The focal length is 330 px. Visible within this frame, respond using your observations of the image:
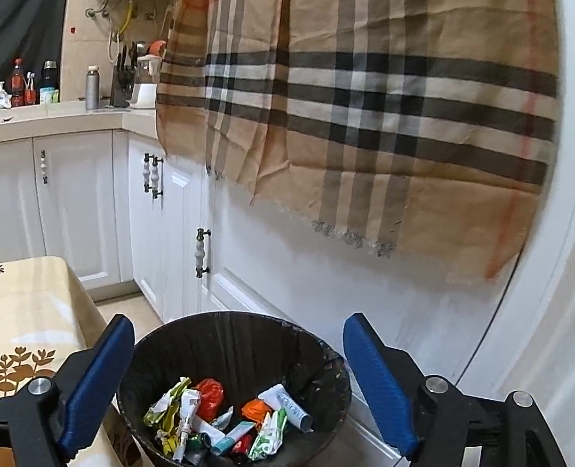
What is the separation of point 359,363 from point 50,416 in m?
0.097

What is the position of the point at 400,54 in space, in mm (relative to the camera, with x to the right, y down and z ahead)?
(116, -171, 272)

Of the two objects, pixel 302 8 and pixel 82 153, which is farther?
pixel 82 153

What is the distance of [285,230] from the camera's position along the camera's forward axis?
515 mm

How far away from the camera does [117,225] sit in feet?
3.763

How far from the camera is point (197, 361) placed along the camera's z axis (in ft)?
1.465

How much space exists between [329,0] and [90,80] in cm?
139.3

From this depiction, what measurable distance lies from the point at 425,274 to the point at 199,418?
0.340 metres

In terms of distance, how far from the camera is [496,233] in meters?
0.263

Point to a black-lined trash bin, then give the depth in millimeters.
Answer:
[323,359], 419 millimeters

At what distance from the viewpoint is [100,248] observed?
113.1 cm

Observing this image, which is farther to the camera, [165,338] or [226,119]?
[226,119]

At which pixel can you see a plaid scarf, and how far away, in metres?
(372, 104), 0.307 metres

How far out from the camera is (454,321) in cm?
32.8

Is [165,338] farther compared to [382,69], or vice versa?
[165,338]

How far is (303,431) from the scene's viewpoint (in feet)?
1.246

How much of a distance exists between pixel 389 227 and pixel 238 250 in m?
0.358

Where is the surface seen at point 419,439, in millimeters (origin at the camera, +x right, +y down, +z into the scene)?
(33, 48, 62)

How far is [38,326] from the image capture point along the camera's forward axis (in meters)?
0.260
